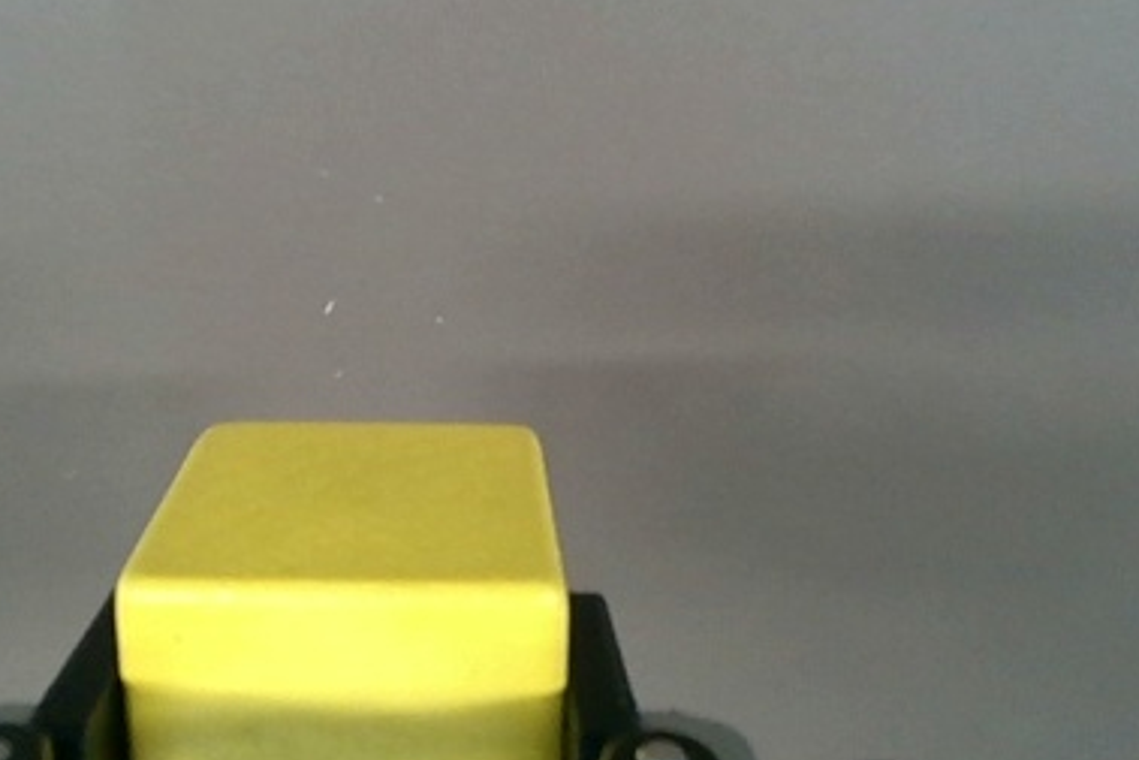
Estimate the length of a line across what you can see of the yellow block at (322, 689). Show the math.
Actual size ≈ 4.8 cm
Edges: (128, 689), (561, 689)
Size in the image = 561 - 128 = 433 px
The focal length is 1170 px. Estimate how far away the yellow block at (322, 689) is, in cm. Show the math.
Depth = focal length × actual size / size in the image = 1170 × 4.8 / 433 = 13.0 cm
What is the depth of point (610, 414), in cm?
30.7
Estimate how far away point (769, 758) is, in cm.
32.2
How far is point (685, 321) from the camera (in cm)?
30.2
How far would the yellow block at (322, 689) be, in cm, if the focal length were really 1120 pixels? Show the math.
Depth = focal length × actual size / size in the image = 1120 × 4.8 / 433 = 12.4 cm
